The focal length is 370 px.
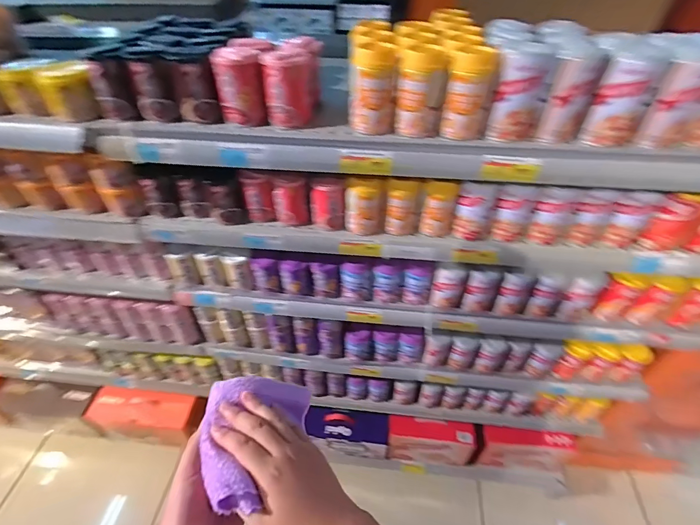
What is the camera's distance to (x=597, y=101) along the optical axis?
1.693 feet

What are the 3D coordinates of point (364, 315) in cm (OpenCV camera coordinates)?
(3.4, 12.0, 84.7)

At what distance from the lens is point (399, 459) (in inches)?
49.65

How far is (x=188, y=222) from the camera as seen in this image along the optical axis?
74.0 cm

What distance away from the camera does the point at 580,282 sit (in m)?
0.73

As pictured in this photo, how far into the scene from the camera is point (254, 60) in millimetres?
534

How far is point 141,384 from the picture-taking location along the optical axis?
1212mm

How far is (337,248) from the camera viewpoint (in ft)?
2.33

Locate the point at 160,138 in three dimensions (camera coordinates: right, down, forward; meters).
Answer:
(-0.299, -0.196, 0.587)

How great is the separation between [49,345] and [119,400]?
0.28 meters

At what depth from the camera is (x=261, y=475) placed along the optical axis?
1.157 feet

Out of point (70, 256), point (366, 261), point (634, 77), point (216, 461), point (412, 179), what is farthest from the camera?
point (70, 256)

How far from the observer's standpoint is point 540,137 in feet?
1.78

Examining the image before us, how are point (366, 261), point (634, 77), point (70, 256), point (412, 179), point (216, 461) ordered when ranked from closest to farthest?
1. point (216, 461)
2. point (634, 77)
3. point (412, 179)
4. point (366, 261)
5. point (70, 256)

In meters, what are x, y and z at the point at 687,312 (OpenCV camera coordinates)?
(0.688, 0.102, 0.758)

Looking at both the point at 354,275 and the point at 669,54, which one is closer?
the point at 669,54

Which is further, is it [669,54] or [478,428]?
[478,428]

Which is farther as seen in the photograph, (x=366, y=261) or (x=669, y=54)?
(x=366, y=261)

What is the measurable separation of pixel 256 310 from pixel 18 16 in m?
1.06

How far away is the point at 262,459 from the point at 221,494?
45mm

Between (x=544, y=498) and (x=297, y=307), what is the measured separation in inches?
45.43

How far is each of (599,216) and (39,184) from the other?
3.372 ft

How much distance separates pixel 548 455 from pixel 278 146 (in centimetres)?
124.2
